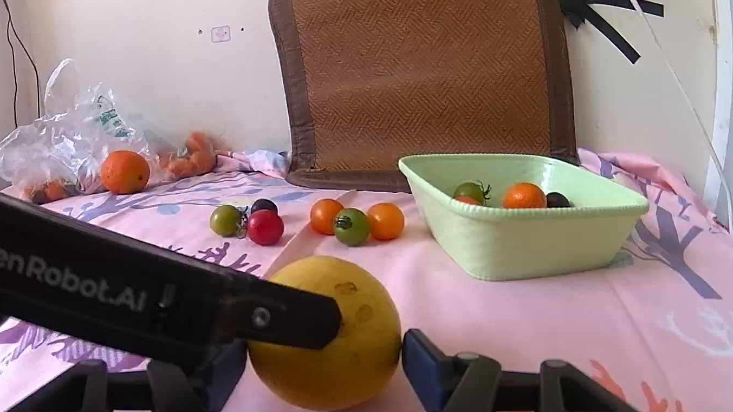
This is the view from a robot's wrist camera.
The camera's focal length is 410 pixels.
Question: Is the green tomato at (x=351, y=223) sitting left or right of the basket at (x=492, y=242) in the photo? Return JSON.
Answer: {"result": "left"}

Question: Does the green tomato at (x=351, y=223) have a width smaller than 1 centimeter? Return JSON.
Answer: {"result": false}

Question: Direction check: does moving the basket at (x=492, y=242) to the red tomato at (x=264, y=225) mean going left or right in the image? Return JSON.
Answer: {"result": "left"}

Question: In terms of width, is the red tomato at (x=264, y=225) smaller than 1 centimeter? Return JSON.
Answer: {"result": false}

